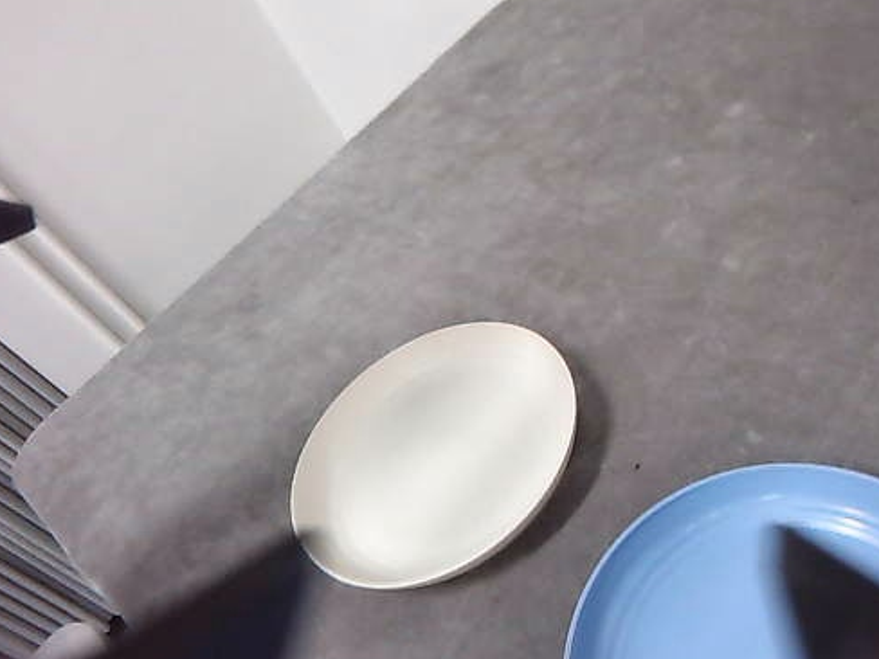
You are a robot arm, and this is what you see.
How far laterally do the gripper fingers have to travel to be aligned with the white plate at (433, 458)?

2.8 inches to the left

How far is the white plate beyond where the jaws currently end, along the gripper axis?

14.6 inches

